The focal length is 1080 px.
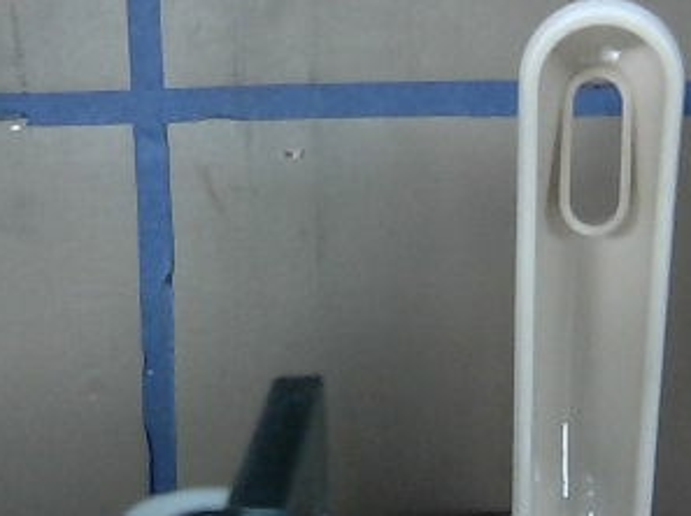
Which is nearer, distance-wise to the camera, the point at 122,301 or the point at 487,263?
the point at 487,263

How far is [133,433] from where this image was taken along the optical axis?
0.324 metres

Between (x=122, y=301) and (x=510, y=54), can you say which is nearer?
(x=510, y=54)

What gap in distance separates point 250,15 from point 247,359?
0.098 meters

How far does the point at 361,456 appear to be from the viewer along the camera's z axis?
310mm

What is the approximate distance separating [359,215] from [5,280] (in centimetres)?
10.7

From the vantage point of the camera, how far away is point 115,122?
317 mm

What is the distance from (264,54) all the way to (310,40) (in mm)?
14

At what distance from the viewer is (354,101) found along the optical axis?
302 millimetres

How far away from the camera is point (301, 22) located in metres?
0.303

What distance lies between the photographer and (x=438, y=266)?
30.2 cm

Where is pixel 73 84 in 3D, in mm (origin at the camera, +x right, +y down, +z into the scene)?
(-79, -51, 318)

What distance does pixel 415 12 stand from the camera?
0.297 meters

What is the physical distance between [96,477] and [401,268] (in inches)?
4.29

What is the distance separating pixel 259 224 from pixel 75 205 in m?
0.055

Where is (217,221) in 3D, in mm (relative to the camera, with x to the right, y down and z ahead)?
(-36, -11, 314)

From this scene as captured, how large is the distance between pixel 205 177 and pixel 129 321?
0.157 feet

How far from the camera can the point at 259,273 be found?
1.025ft

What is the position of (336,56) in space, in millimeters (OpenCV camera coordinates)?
(-3, -57, 302)

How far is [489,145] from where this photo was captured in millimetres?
296
